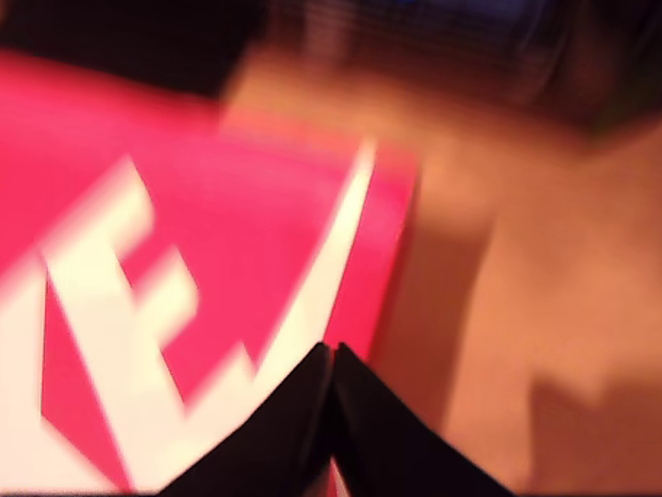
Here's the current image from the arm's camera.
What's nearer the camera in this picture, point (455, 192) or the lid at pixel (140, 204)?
The lid at pixel (140, 204)
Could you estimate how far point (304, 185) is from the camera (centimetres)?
About 26.8 centimetres
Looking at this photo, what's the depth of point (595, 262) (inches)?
About 14.6 inches
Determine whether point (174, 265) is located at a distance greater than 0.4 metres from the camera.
Nope
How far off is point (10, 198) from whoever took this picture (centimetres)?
About 27.4 centimetres
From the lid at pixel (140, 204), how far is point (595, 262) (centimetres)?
About 24.9 centimetres
